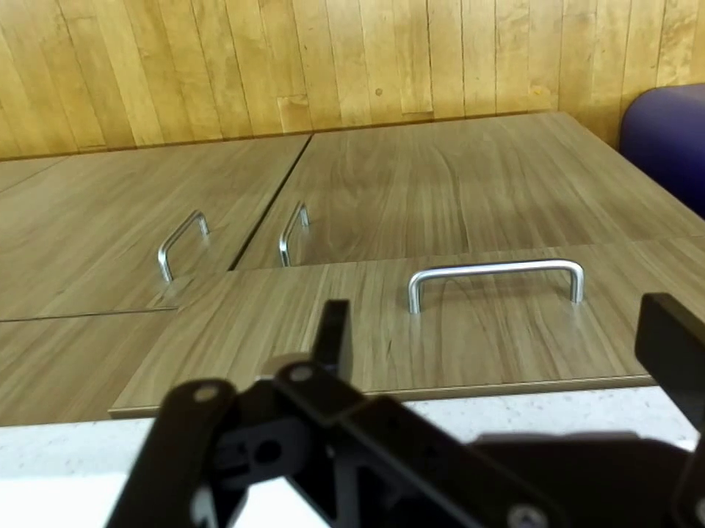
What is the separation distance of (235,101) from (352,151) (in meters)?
0.293

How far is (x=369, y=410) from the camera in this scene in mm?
97

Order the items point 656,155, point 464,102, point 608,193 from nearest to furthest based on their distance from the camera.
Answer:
point 608,193 → point 656,155 → point 464,102

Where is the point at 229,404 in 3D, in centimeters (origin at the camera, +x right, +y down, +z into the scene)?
(-2.4, 2.8, 10.9)

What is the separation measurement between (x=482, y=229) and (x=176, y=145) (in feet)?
2.358

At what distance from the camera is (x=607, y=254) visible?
1.258 feet

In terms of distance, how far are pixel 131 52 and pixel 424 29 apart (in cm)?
50.3

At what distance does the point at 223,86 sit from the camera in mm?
968

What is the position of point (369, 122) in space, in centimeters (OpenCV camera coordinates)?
(3.1, -25.7, 97.9)

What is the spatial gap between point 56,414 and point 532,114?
0.795 meters

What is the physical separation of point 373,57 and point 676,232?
2.048 feet

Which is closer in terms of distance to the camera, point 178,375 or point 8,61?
point 178,375

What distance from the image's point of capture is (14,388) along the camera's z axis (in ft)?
1.235

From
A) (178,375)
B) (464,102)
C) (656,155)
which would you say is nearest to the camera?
(178,375)

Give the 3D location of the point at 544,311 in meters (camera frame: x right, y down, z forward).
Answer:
(0.120, 0.030, 0.329)

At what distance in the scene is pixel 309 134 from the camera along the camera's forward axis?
1.003 m

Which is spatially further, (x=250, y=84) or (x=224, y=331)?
(x=250, y=84)

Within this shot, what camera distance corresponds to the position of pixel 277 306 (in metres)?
0.376

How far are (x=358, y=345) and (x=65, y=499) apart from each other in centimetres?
16.2

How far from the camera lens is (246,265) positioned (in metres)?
0.504

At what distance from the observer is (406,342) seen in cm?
32.1

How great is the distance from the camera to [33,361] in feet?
1.319
